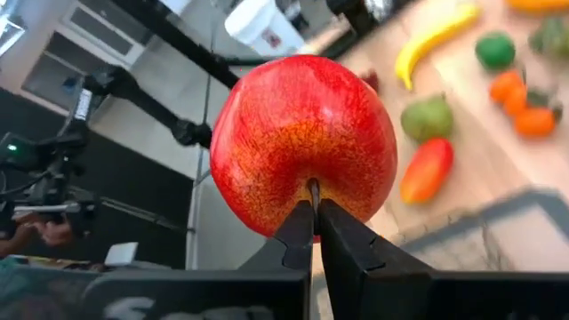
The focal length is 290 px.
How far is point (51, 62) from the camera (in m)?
4.786
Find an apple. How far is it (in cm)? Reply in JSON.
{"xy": [302, 141], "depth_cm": 11.0}
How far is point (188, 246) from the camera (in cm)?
238.0
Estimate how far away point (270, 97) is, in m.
0.113
